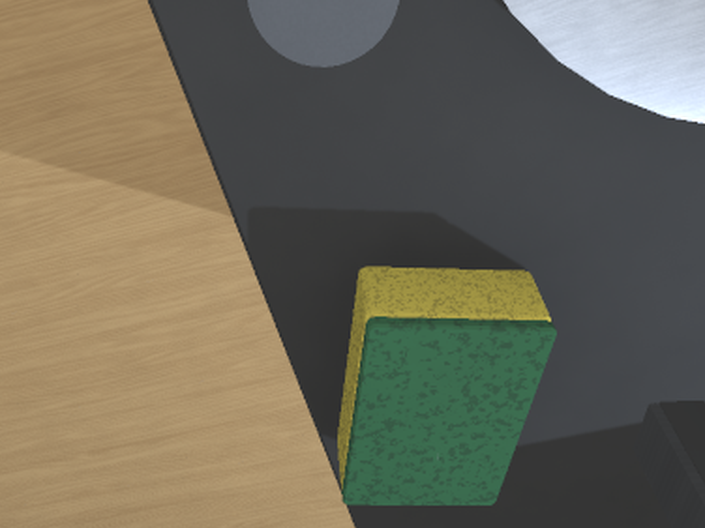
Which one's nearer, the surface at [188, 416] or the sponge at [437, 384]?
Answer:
the sponge at [437, 384]
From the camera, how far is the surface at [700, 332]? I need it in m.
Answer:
0.342 metres
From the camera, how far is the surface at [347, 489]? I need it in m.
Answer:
0.330 metres
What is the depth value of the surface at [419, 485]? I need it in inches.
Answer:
13.1 inches
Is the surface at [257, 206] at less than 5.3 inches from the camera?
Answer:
nope
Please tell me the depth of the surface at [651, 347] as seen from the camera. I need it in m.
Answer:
0.346 metres
